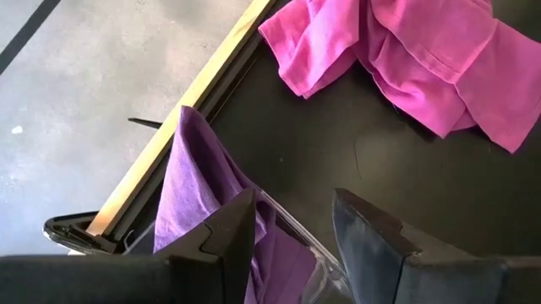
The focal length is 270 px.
(1) What's the range from the camera to the point at (63, 220) (millimetres)?
Solution: 291
(2) So how far is the point at (50, 66) from the point at (172, 263) (millimetres)?
Solution: 1699
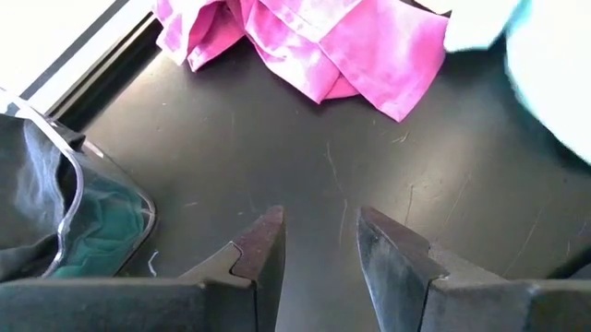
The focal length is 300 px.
(3) What's the range from the camera to the point at (363, 105) (millimetres)?
Solution: 294
(4) So how far is the point at (428, 90) from the point at (477, 250) (millimetres)?
Solution: 152
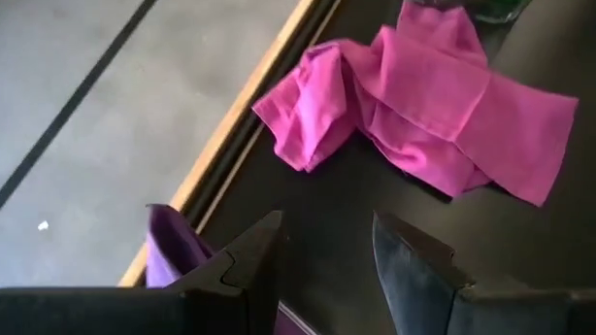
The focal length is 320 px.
(5) What's the range from the camera to the point at (70, 259) (millimetres)?
Solution: 1312
(6) So how far is the point at (498, 179) from the point at (437, 234) (millimetres)?
Solution: 78
